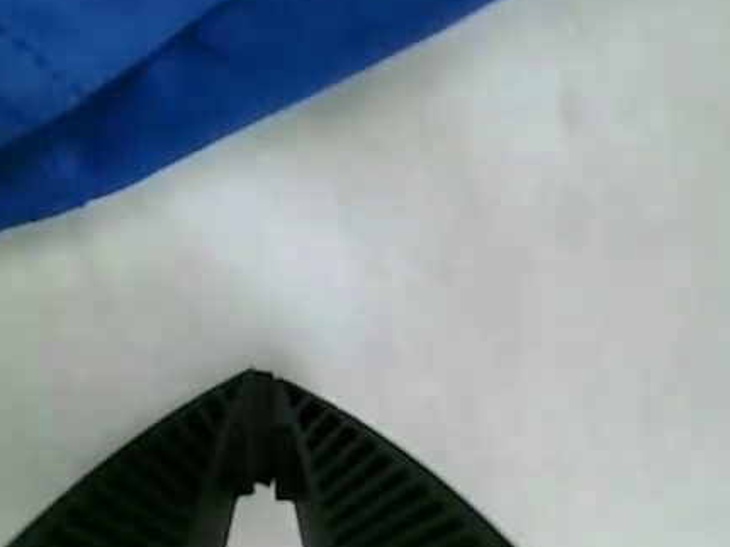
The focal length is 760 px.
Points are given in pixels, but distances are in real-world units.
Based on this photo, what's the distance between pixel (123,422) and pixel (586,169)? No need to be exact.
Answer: roughly 0.08 meters
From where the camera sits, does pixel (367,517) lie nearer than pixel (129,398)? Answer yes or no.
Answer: yes
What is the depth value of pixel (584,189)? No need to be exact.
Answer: roughly 0.11 meters
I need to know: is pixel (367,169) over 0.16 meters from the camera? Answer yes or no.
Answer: no
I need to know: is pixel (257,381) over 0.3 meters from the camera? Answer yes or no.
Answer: no
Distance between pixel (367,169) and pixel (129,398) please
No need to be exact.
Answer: roughly 0.05 meters
